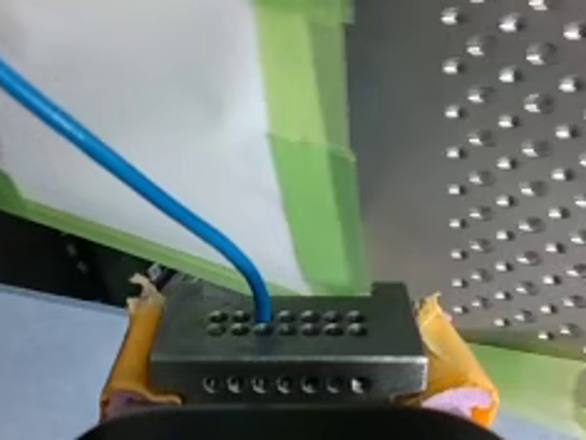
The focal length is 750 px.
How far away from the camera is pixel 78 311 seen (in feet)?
1.605

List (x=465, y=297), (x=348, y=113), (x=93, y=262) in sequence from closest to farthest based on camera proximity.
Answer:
(x=348, y=113) < (x=465, y=297) < (x=93, y=262)

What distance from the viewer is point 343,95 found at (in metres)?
0.306

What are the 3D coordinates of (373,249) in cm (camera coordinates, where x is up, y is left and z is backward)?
(-1.5, -4.0, -36.9)

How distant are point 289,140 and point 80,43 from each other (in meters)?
0.125

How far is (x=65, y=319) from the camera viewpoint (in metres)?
0.499

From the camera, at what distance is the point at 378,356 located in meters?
0.109

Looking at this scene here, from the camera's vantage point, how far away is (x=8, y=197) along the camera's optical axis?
0.553 metres

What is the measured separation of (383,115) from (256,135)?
73 millimetres

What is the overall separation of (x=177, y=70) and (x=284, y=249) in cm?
11.6

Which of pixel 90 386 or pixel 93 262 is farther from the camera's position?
pixel 93 262

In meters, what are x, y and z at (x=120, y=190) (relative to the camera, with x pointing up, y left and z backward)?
(0.018, 0.107, -0.459)

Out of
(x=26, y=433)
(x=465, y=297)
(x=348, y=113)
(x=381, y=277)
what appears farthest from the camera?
(x=26, y=433)

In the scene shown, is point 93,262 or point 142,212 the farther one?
point 93,262

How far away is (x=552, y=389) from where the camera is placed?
1.198ft

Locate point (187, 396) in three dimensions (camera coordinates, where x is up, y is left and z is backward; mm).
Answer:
(-27, 16, -113)

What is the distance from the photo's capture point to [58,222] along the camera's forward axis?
0.541 meters

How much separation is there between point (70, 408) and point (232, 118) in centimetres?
31.6

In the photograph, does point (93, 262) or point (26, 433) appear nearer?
point (26, 433)

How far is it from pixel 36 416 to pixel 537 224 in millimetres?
438

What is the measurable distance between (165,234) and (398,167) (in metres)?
0.198

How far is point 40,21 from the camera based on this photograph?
386mm

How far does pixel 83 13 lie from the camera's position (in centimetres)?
36.1
